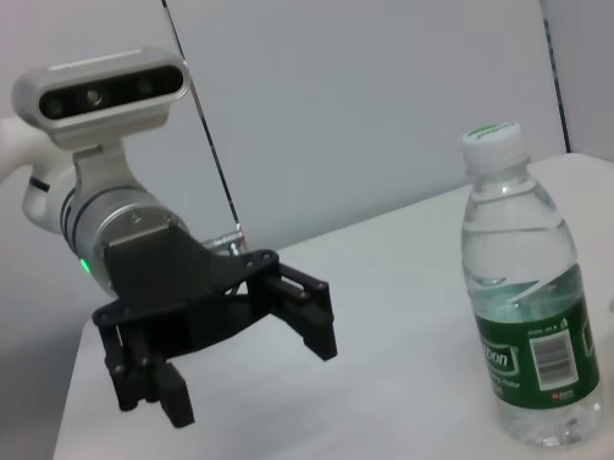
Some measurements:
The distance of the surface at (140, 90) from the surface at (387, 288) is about 35.1 cm.
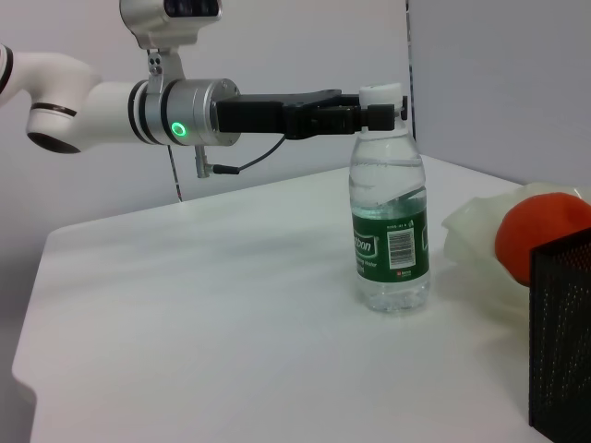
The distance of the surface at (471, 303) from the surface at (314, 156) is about 50.0 cm.
